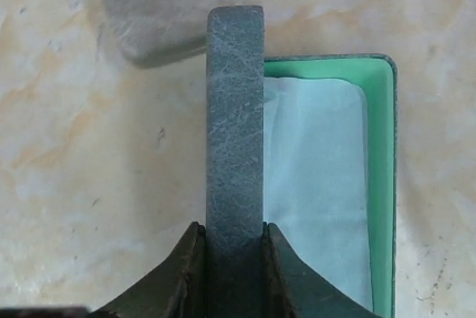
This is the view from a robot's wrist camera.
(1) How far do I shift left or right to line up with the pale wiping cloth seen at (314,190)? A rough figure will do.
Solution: 0.04 meters right
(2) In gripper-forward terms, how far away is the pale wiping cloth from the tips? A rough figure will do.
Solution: 0.04 meters
